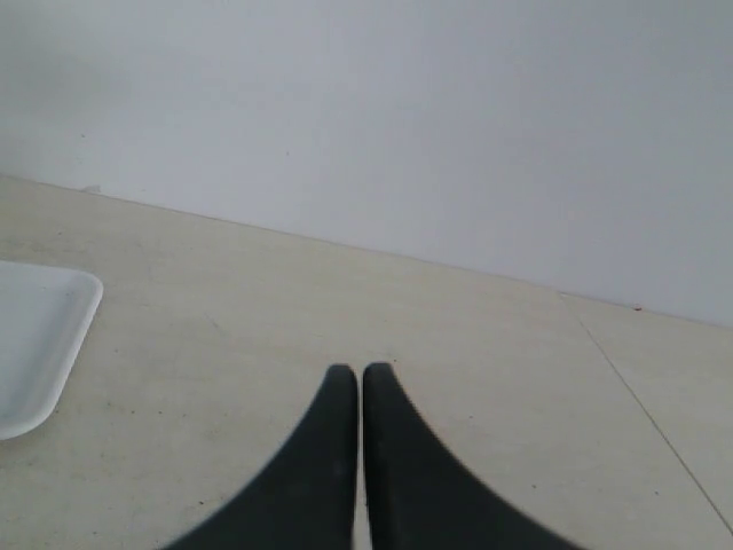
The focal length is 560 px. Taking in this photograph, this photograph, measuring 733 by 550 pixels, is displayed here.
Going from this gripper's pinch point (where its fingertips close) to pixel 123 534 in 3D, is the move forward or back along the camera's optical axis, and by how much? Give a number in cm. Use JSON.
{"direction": "forward", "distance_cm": 18.3}

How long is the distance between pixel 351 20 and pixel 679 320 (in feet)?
1.931

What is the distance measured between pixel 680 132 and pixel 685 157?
3.3 centimetres

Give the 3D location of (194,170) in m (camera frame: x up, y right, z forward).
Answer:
(0.092, -0.196, 0.654)

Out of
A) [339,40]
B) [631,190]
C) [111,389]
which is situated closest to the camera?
[111,389]

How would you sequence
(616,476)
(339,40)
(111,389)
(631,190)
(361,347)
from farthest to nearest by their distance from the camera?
(631,190) → (339,40) → (361,347) → (616,476) → (111,389)

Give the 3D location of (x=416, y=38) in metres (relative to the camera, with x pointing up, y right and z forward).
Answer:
(0.218, 0.054, 0.585)

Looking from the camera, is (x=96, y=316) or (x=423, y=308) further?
(x=423, y=308)

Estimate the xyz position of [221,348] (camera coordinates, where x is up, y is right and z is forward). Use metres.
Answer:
(-0.081, -0.117, 0.465)

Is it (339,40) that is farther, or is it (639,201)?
(639,201)

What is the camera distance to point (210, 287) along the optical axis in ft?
1.786

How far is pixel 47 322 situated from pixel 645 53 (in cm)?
61.8

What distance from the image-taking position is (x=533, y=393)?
0.523 metres

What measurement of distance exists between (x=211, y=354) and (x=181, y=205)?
27.7 cm

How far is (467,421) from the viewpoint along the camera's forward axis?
0.461m

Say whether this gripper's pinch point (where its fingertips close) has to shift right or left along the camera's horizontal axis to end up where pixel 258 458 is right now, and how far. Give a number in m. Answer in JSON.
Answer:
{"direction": "left", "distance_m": 0.069}

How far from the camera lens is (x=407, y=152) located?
2.128ft

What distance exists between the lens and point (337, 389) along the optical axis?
103mm

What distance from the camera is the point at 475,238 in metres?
0.708

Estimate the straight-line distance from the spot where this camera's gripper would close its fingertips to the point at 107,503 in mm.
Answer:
266

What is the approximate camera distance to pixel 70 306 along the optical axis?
459mm

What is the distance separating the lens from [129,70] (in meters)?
0.597

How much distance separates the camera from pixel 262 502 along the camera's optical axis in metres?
0.069

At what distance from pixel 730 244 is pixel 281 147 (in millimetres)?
571

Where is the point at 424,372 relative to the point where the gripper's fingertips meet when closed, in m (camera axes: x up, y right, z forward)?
(-0.078, 0.054, 0.387)

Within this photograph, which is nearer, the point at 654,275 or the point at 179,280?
the point at 179,280

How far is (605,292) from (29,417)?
66.4cm
